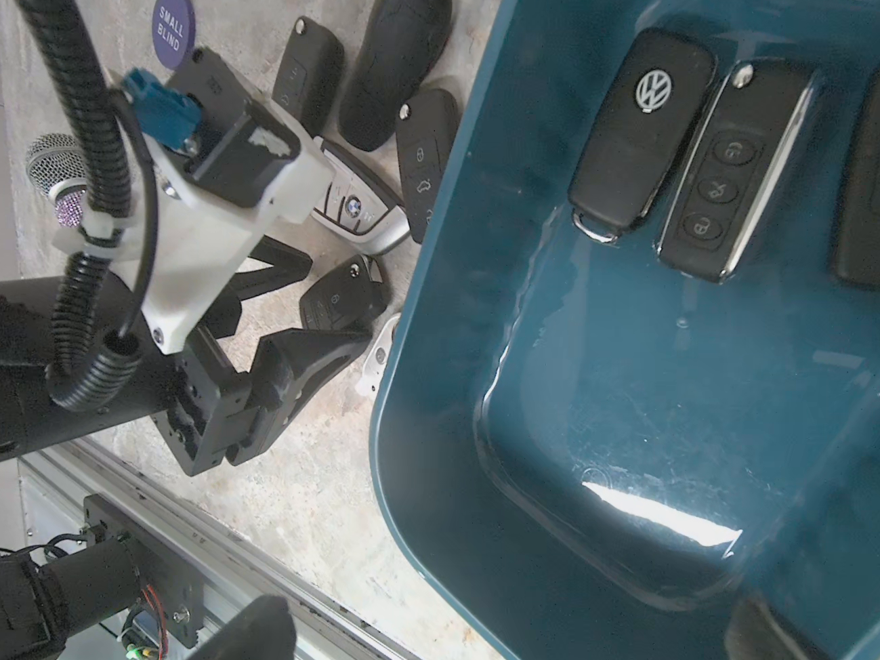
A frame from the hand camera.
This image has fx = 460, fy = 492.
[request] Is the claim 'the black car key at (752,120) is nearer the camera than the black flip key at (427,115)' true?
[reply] Yes
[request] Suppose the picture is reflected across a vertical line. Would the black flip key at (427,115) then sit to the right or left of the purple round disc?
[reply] Left
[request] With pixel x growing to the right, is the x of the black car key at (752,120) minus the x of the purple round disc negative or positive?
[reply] Positive
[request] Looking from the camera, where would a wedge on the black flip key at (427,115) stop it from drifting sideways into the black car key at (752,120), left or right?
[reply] Right
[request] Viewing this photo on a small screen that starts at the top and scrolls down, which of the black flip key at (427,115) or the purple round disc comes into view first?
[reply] The purple round disc
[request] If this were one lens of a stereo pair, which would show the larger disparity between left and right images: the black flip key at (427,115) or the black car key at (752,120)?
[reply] The black car key
